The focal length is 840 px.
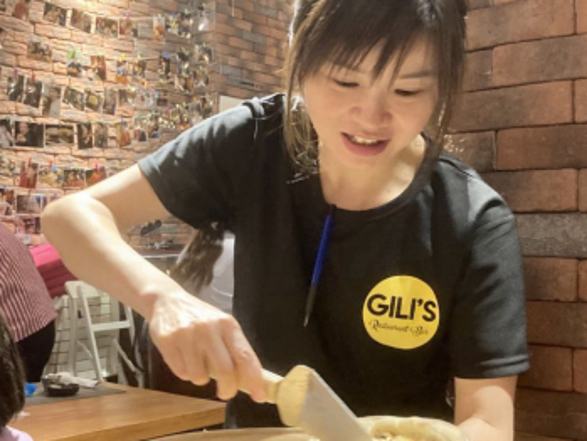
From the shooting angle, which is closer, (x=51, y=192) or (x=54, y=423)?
(x=54, y=423)

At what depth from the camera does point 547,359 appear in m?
1.26

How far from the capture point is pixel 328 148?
106 centimetres

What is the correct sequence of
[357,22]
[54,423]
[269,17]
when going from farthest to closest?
[269,17], [54,423], [357,22]

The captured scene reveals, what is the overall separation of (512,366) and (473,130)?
0.49 m

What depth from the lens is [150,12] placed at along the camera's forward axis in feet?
19.6

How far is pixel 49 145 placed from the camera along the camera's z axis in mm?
5292

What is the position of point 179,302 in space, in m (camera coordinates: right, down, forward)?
(-0.12, 0.08, 0.84)

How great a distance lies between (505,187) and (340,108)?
0.44 meters

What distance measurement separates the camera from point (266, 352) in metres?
1.09

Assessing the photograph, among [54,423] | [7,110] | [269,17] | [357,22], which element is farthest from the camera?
[269,17]

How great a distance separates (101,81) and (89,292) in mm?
1534

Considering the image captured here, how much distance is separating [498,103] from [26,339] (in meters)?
3.15

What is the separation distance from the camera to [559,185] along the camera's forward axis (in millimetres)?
1239

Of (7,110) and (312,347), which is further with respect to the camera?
(7,110)

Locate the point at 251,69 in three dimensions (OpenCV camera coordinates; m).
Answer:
(-0.33, -1.18, 6.58)

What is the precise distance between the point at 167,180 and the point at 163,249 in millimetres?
4771

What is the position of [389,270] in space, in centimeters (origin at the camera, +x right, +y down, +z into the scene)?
(12, 6, 105)

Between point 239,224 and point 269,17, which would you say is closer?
point 239,224

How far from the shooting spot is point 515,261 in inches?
41.2

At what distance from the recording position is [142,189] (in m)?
1.12

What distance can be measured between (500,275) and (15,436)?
1.08 meters

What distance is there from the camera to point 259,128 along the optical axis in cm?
114
